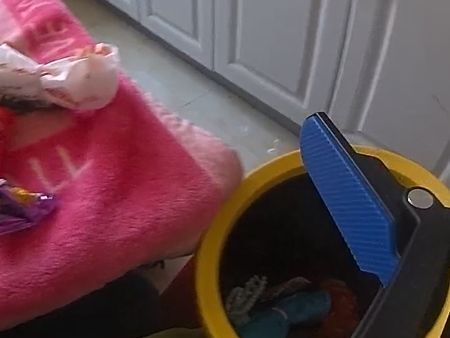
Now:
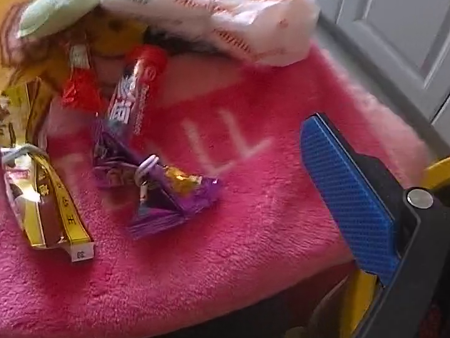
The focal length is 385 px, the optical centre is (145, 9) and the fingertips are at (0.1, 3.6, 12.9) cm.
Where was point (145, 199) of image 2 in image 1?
out of view
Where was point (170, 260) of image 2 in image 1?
[24, 253]
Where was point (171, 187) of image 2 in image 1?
[16, 200]
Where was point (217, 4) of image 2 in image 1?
[43, 70]
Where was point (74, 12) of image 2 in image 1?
out of view
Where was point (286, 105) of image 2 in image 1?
[103, 135]
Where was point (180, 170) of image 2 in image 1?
[23, 189]
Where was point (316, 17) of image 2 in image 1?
[113, 68]
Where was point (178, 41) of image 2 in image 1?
[24, 102]
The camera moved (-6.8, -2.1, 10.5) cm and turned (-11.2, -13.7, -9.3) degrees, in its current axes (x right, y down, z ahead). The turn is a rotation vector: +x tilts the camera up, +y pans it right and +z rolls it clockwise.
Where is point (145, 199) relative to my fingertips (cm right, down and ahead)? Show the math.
Match in image 1: out of view, so can't triangulate
Estimated depth ~ 19.7 cm
Right of the camera ~ 0.0 cm
Down from the camera ~ 10.7 cm
Offset = (right, down, depth) - fingertips = (0.0, 10.7, 19.7) - (0.1, 3.6, 12.9) = (-0.1, 7.1, 6.8) cm
Between the fingers? no
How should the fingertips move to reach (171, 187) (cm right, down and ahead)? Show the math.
Match in image 1: (16, 200)
Lens distortion: too large to triangulate
Estimated depth ~ 20.6 cm
Right of the camera ~ 1.5 cm
Down from the camera ~ 10.3 cm
Offset = (right, down, depth) - fingertips = (1.5, 10.3, 20.6) - (0.1, 3.6, 12.9) = (1.4, 6.7, 7.7) cm
Between the fingers? no
